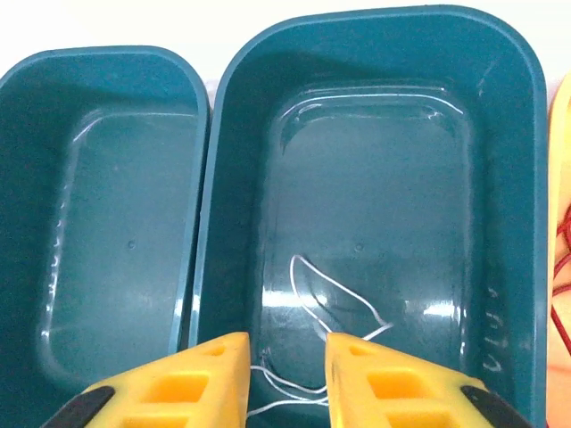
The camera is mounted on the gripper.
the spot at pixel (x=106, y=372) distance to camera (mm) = 257
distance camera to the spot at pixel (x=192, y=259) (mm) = 188
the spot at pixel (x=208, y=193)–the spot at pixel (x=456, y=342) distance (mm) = 170
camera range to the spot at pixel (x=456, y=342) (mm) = 208
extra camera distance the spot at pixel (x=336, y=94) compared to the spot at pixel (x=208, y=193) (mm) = 51
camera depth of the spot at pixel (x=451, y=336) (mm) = 209
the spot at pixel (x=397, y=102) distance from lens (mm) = 234
